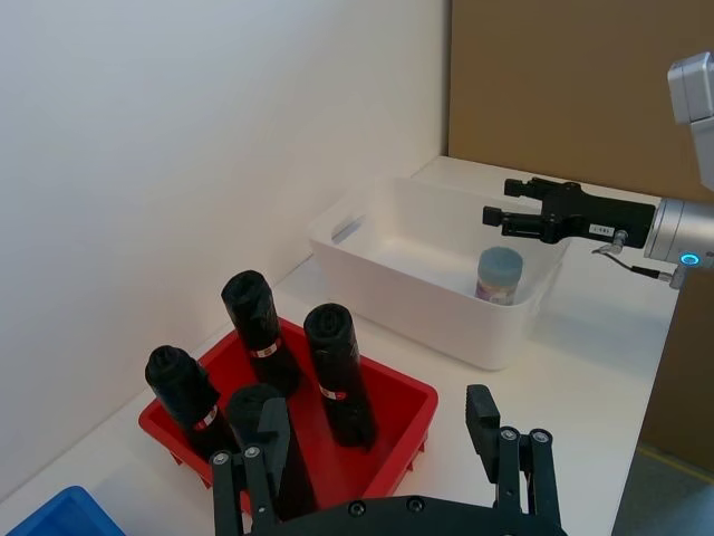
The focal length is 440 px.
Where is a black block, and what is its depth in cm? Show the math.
Pixel: (340, 362)
Edges: (318, 383), (361, 373)
Apparent size = √((361 − 318)² + (383 − 373)²) = 44 px
True size ≈ 3.9 cm
Depth = focal length × true size ÷ apparent size = 440 × 3.9 ÷ 44 = 39.0 cm
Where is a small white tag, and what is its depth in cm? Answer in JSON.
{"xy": [602, 229], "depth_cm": 40.8}
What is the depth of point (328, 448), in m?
0.454
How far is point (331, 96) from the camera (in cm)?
66.5
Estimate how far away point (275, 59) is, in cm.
55.9
